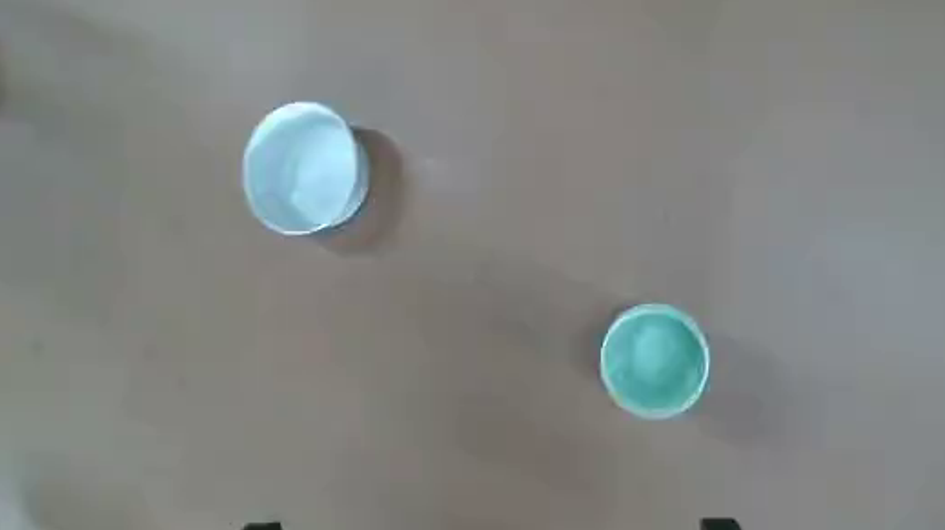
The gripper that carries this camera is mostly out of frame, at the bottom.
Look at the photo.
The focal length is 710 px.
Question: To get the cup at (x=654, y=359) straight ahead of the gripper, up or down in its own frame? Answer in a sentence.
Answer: It's down.

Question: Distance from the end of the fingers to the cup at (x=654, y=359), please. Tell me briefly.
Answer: About 16.4 in from the cup at (x=654, y=359).

